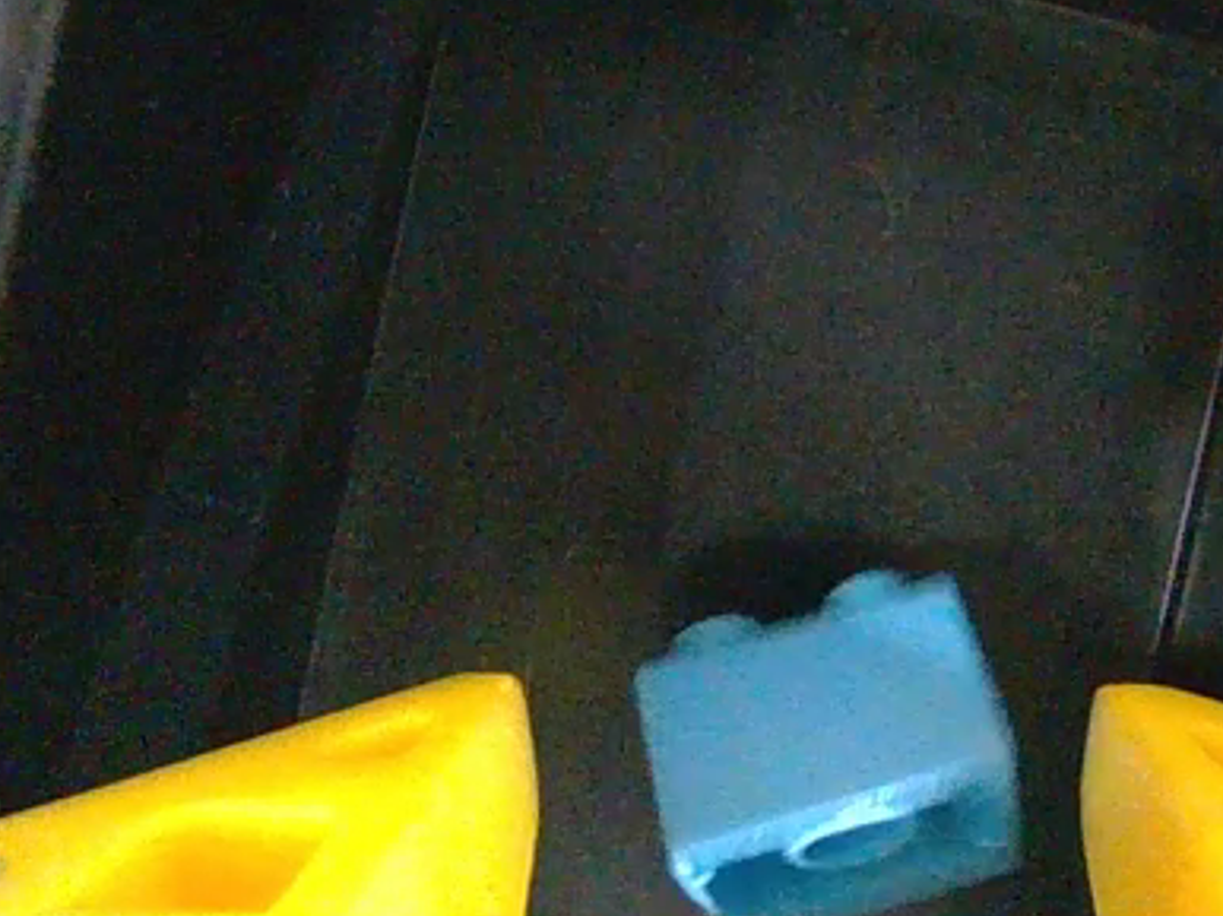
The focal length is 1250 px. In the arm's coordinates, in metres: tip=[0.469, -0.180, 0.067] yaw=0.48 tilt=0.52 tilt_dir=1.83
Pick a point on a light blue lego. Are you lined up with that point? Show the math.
Light blue lego: at (828, 749)
Where the gripper would land: (784, 673)
Gap right in the image ≈ 0.003 m
Gap up in the image ≈ -0.006 m
Image right, in the arm's axes = (cos(yaw), sin(yaw)) = (cos(0.48), sin(0.48)) = (0.887, 0.462)
Image up, in the arm's axes = (-sin(yaw), cos(yaw)) = (-0.462, 0.887)
Move = gap right × image right + gap up × image up = 0.003 × (0.887, 0.462) + (-0.006) × (-0.462, 0.887) = (0.005, -0.004) m
New position = tip + move = (0.469, -0.180) + (0.005, -0.004) = (0.474, -0.184) m
Distance to move = √(0.005² + (-0.004)²) = 0.006 m
Lined up (within 0.02 m)? 0.006 < 0.02, so yes
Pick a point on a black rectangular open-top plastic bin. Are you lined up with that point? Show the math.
Black rectangular open-top plastic bin: at (556, 137)
Where the gripper would land: (784, 673)
Gap right in the image ≈ -0.025 m
Gap up in the image ≈ 0.055 m
Image right, in the arm's axes = (cos(yaw), sin(yaw)) = (cos(0.48), sin(0.48)) = (0.887, 0.462)
Image up, in the arm's axes = (-sin(yaw), cos(yaw)) = (-0.462, 0.887)
Move = gap right × image right + gap up × image up = -0.025 × (0.887, 0.462) + 0.055 × (-0.462, 0.887) = (-0.048, 0.037) m
New position = tip + move = (0.469, -0.180) + (-0.048, 0.037) = (0.421, -0.143) m
Distance to move = √((-0.048)² + 0.037²) = 0.061 m
Lined up (within 0.02 m)? 0.061 ≥ 0.02, so no
